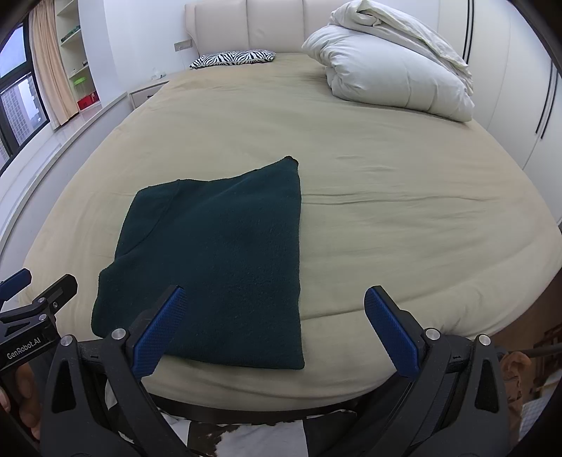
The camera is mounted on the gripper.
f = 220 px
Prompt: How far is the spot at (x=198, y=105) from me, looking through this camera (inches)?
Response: The camera is separated from the spot at (x=198, y=105) by 23.5 inches.

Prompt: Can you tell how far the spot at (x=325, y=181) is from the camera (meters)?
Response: The distance between the lens and the spot at (x=325, y=181) is 0.339 meters.

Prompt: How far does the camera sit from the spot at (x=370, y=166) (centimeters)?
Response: The spot at (x=370, y=166) sits 36.6 centimeters from the camera.

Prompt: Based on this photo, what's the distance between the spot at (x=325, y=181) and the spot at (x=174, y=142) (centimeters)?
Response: The distance of the spot at (x=325, y=181) from the spot at (x=174, y=142) is about 35.3 centimeters.

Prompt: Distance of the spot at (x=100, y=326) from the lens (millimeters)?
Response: In camera coordinates, the spot at (x=100, y=326) has a depth of 167 millimeters.

